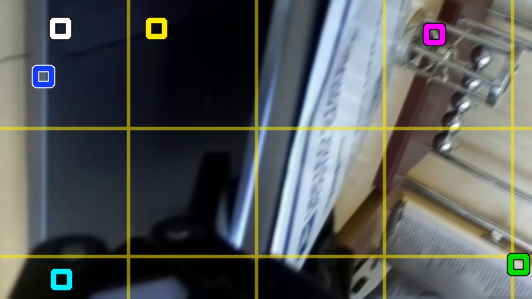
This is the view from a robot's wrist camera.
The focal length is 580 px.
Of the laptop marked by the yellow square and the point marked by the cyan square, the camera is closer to the point marked by the cyan square.
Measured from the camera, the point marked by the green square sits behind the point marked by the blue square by 17 in.
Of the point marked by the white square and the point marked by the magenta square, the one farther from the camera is the point marked by the magenta square.
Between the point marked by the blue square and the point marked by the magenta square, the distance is 12 in.
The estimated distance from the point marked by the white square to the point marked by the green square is 22 in.
